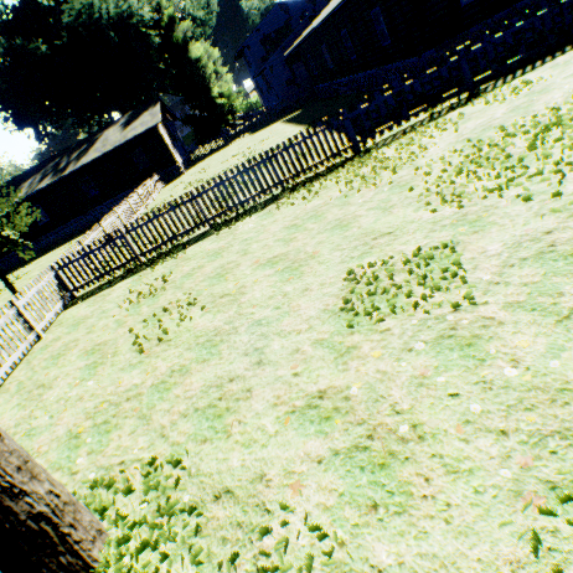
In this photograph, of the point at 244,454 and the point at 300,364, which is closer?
the point at 244,454

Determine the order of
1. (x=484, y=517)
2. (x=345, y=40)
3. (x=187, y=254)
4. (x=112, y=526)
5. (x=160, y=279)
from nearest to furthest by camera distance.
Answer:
(x=484, y=517) → (x=112, y=526) → (x=160, y=279) → (x=187, y=254) → (x=345, y=40)

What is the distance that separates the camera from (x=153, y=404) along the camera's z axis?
5215 mm

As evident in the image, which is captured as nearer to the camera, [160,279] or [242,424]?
[242,424]

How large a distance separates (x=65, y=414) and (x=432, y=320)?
5.48 meters

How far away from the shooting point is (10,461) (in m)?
3.07

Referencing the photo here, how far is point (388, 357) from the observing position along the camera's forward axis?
4.13 meters

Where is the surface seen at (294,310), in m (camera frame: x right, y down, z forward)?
(0.08, 0.32, 5.67)

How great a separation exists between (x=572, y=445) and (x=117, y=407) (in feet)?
16.6

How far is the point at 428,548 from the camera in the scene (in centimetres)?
264

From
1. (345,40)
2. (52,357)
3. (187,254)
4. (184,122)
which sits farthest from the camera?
(184,122)

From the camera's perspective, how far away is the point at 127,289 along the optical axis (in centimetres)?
1039

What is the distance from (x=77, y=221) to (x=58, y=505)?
33.9 m

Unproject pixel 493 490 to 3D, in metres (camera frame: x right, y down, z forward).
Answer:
(1.28, 1.28, 2.77)

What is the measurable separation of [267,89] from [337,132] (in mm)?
37548

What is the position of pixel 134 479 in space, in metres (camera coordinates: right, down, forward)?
(-1.62, 2.01, 4.20)

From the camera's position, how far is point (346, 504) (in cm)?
307

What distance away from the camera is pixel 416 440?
3265 mm

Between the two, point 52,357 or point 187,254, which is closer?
point 52,357

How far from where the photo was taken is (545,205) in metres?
5.20

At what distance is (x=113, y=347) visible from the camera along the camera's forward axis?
24.3 ft

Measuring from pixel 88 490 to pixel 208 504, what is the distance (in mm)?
1728

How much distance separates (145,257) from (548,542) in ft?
38.1
